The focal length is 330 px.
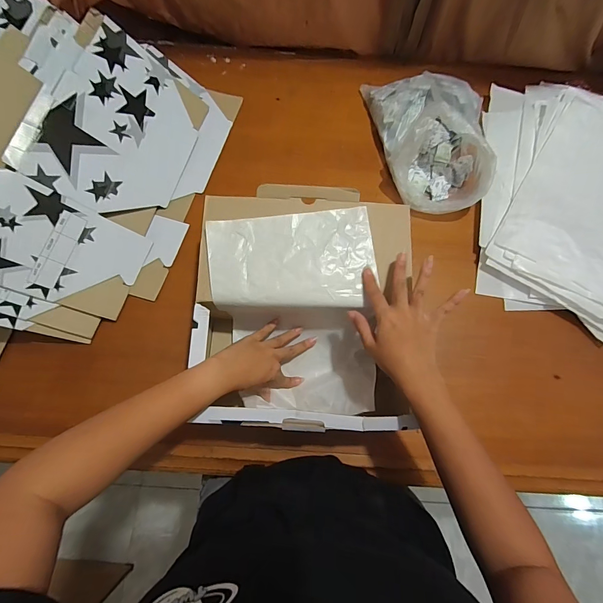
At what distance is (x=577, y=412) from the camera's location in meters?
0.49

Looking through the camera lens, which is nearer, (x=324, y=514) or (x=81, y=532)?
(x=324, y=514)

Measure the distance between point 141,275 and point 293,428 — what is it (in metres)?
0.34

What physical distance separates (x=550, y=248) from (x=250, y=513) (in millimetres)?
590

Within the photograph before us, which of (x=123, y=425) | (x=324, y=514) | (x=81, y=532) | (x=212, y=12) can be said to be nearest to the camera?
(x=123, y=425)

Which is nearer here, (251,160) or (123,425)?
(123,425)

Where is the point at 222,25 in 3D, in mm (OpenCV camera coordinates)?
(-148, -518, 622)

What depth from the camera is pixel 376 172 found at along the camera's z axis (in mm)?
593

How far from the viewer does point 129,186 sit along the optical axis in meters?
0.52

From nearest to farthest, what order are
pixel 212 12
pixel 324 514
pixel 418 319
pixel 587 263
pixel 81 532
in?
pixel 418 319 → pixel 324 514 → pixel 587 263 → pixel 212 12 → pixel 81 532

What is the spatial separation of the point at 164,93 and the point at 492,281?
61.9 cm

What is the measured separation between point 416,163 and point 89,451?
60.7cm

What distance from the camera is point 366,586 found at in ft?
1.26

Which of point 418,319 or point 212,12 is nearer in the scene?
point 418,319

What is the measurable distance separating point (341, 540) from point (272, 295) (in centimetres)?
32.2

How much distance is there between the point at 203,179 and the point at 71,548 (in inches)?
48.11

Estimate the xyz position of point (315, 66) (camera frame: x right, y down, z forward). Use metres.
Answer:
(0.029, -0.465, 0.656)

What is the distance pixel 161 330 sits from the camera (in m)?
0.52

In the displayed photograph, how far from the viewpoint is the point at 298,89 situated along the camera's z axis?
0.64 metres

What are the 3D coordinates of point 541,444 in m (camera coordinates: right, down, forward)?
(0.345, 0.205, 0.477)

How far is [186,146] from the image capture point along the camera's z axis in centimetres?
57.4

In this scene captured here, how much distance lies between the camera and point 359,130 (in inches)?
24.31

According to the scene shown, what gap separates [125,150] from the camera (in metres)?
0.51
